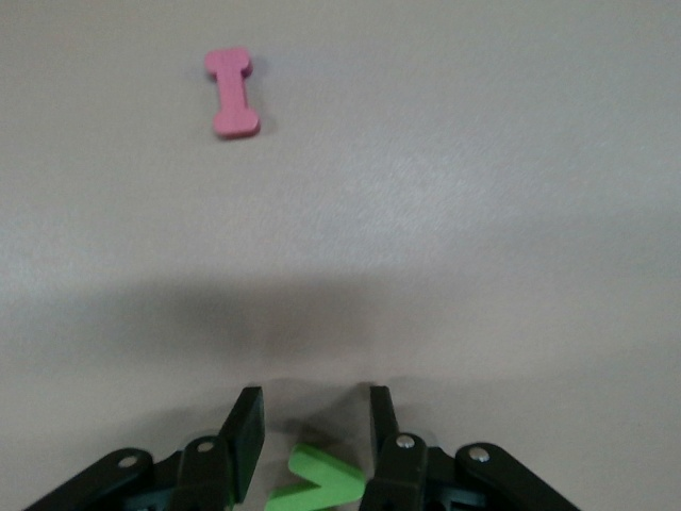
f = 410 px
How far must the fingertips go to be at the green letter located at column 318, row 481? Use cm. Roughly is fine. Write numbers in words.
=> Three centimetres
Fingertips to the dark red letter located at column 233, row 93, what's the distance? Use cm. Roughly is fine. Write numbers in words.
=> Twelve centimetres
